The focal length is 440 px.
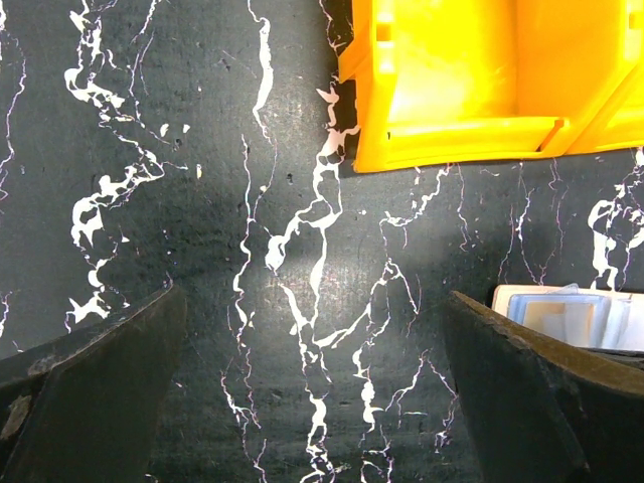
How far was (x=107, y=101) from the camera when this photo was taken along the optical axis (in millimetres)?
230

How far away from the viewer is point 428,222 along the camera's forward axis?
27.1cm

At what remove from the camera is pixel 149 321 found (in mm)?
119

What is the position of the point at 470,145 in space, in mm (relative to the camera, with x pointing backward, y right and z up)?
(-226, 77, 50)

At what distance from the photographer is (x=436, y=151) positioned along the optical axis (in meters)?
0.226

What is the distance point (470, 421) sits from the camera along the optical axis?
12.3 cm

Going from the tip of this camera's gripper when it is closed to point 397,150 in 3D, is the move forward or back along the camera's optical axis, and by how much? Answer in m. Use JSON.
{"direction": "forward", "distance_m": 0.071}

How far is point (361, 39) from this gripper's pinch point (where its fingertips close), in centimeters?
11.7

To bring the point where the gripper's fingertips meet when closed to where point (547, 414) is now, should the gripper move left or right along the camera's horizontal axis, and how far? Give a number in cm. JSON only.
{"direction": "right", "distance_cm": 4.7}

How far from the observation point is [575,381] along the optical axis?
74mm

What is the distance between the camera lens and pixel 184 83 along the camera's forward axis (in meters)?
0.235

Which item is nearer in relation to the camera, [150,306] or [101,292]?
[150,306]

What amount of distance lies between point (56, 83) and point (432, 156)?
0.659 feet

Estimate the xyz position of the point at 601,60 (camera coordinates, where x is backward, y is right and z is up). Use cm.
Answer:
(-19.9, 12.8, 8.3)

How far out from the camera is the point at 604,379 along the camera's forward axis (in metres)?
0.073

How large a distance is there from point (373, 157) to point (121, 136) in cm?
13.6

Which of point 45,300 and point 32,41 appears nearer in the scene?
point 32,41

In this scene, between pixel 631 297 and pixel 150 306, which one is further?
pixel 631 297

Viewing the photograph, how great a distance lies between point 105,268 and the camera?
24.4cm

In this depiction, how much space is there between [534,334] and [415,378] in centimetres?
19.5

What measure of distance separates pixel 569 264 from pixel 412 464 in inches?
6.80

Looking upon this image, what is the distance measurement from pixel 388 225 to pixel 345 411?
0.405ft

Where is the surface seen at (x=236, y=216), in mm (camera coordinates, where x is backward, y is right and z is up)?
(-251, -49, 14)

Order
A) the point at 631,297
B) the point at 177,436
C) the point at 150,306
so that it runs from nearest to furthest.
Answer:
the point at 150,306 → the point at 177,436 → the point at 631,297

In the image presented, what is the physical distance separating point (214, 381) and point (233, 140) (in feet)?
0.475

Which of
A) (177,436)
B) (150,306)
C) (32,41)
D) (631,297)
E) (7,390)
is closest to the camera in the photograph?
(7,390)

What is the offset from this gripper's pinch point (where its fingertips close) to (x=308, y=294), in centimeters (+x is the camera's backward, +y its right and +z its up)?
(-11.6, -0.4, -1.3)
